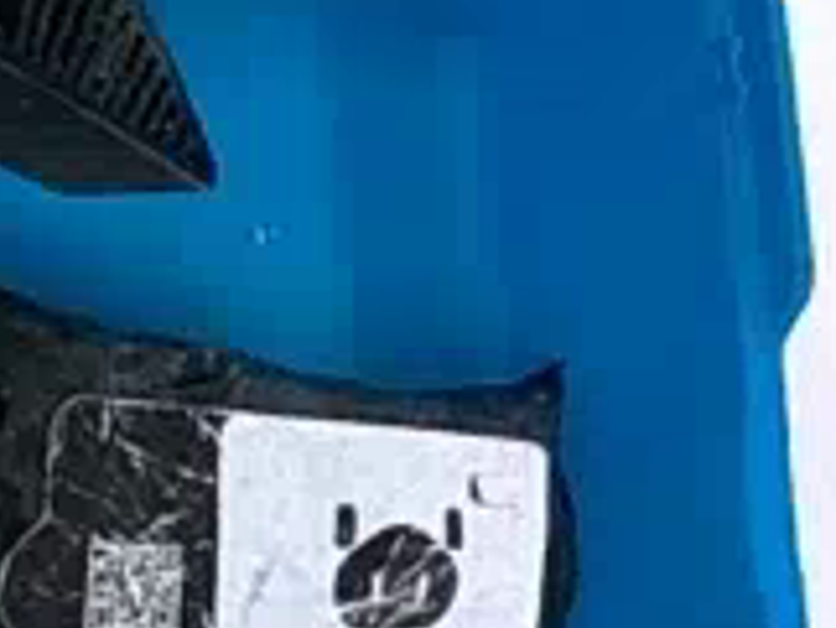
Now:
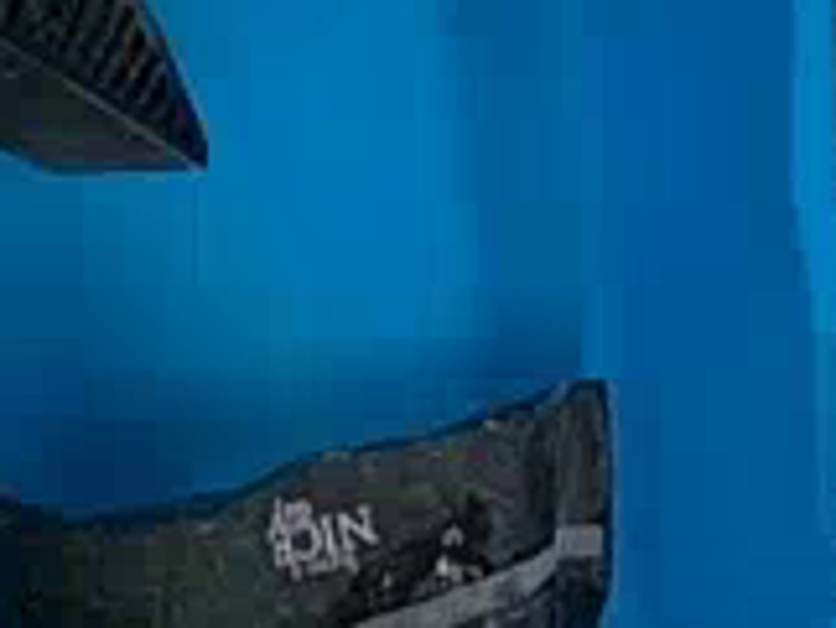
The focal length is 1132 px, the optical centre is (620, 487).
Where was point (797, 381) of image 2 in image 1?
out of view
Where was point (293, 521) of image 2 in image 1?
out of view
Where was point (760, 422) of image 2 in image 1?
out of view
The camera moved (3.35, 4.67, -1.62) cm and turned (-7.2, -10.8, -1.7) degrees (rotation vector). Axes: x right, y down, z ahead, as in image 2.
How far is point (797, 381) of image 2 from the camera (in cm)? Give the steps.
In image 1: out of view, so can't triangulate
Depth by eye ≈ 24.7 cm
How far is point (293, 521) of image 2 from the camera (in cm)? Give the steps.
In image 1: out of view, so can't triangulate
Depth by eye ≈ 21.9 cm
